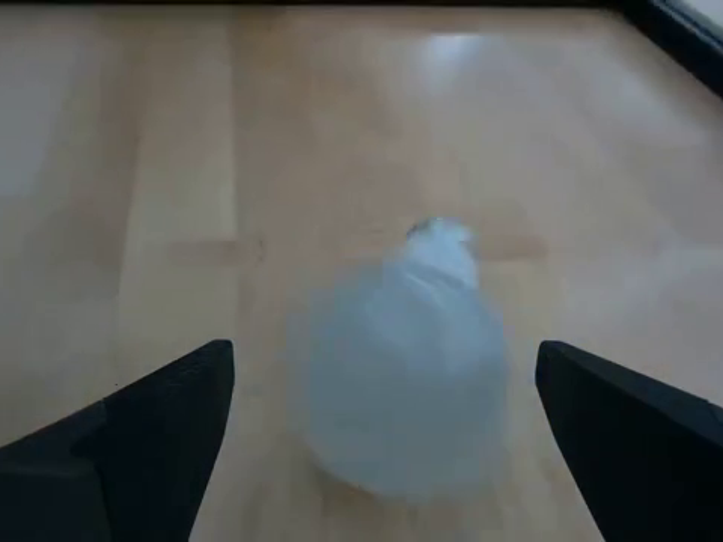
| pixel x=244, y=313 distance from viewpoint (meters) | 0.171 |
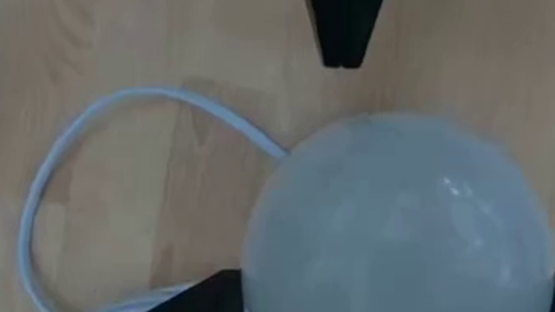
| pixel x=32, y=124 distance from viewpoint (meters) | 0.250 |
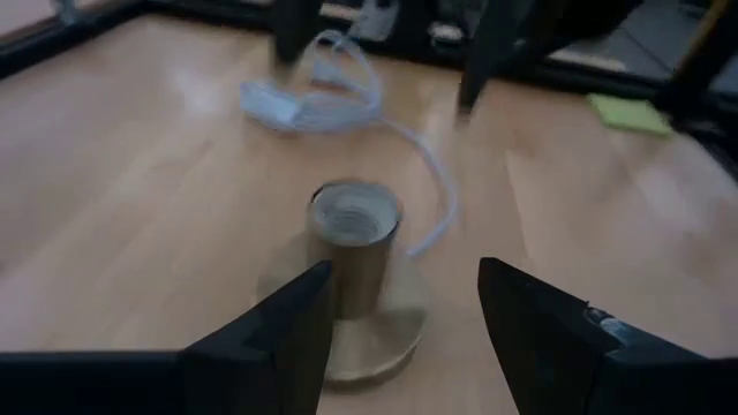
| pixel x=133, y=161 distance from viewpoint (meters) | 0.280 |
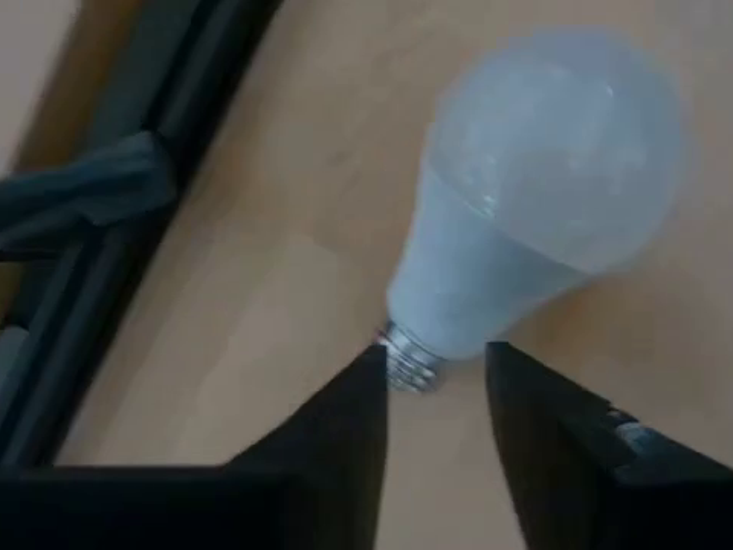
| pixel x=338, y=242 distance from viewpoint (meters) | 0.163 |
